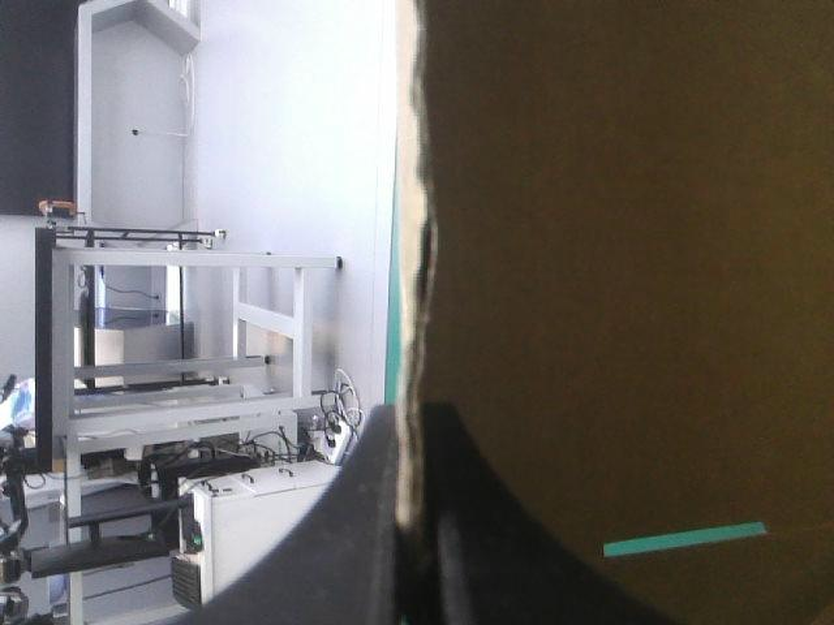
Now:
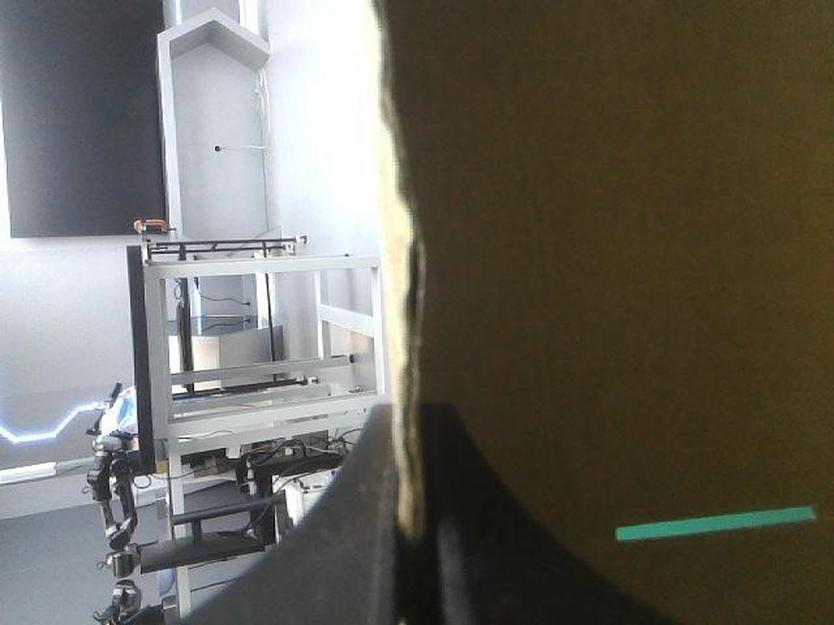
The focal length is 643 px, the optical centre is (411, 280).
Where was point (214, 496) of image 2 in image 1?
[108, 499]
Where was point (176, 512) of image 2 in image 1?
[72, 514]
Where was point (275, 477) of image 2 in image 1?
[181, 479]
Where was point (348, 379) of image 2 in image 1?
[263, 381]
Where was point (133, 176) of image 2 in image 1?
[40, 154]
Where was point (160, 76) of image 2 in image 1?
[78, 51]
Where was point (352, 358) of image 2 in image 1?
[268, 359]
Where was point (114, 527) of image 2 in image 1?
[2, 530]
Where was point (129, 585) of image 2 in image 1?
[15, 592]
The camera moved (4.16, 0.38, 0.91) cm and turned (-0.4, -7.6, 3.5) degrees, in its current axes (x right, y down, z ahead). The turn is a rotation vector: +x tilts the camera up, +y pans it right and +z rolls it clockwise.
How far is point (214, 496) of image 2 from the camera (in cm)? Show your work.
In image 1: (108, 499)
Lens distortion: small
With the camera's turn undone = (108, 499) rotated by (0.4, 7.6, -3.5) degrees = (220, 498)
Disparity in x = 220 - 214 = 6 px, too small to triangulate
Depth ≈ 258.8 cm
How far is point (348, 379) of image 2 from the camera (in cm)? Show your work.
In image 1: (263, 381)
Lens distortion: small
With the camera's turn undone = (263, 381) rotated by (0.4, 7.6, -3.5) degrees = (357, 380)
Disparity in x = 357 - 348 = 9 px, too small to triangulate
Depth ≈ 330.9 cm
